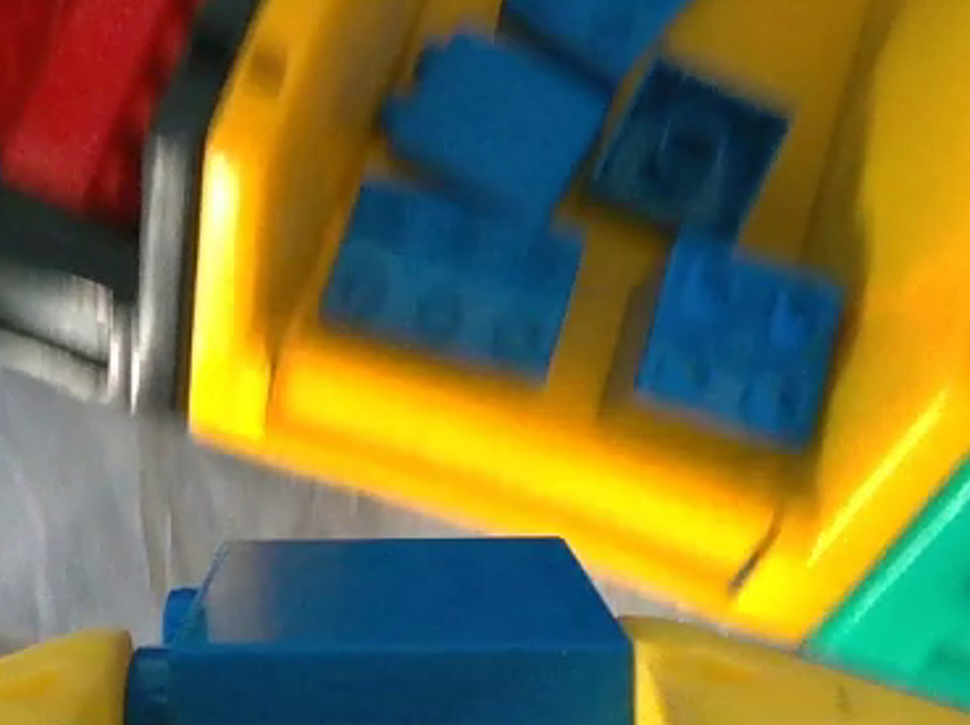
Prompt: Going 20 cm along the direction the fingers point: short of the orange-yellow bin located at (492, 445) still? Yes or no?
Response: no

Prompt: How far is the fingertip position from the blue lego located at (387, 707)?
Response: about 1.7 cm

Prompt: Which way is the orange-yellow bin located at (492, 445), left or right of the gripper jaws?
Response: right

